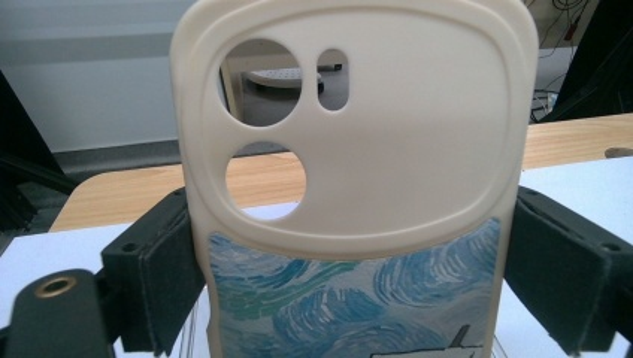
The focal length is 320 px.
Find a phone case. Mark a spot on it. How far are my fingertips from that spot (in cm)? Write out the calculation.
Where the fingertips would meet: pixel (344, 199), depth ≈ 11.4 cm
Phone case: pixel (359, 185), depth ≈ 7.3 cm
Ahead = object depth - fingertip depth = 7.3 - 11.4 = -4.1 cm
Right of the fingertips ≈ 0.0 cm
Down from the fingertips ≈ -0.6 cm
Total distance = sqrt(ahead^2 + right^2 + down^2) = sqrt((-4.1)^2 + 0.0^2 + (-0.6)^2) = 4.1 cm
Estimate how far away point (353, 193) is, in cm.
7.3
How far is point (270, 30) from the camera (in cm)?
6.5
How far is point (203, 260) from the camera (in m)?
0.08
